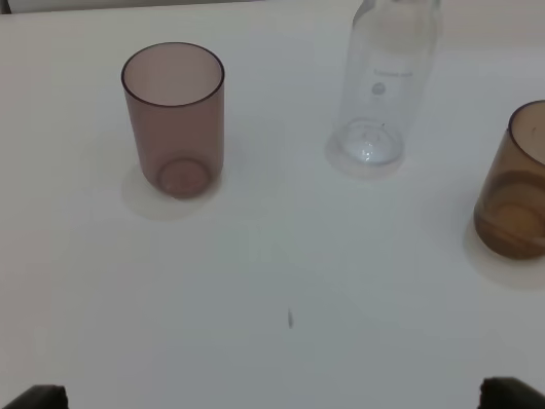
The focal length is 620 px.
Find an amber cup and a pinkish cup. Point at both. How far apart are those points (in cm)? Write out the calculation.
Amber cup: pixel (531, 180), depth ≈ 37.9 cm
Pinkish cup: pixel (175, 119), depth ≈ 40.2 cm
Offset in the image plane ≈ 22.0 cm
Depth offset = 40.2 − 37.9 = 2.3 cm
Straight-line distance = √(offset in the image plane² + depth offset²) = √(22.0² + 2.3²) = 22.1 cm
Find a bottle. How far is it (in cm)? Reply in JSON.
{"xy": [383, 93], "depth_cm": 44.4}
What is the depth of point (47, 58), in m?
0.582
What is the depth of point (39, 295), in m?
0.409
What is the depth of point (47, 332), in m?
0.390
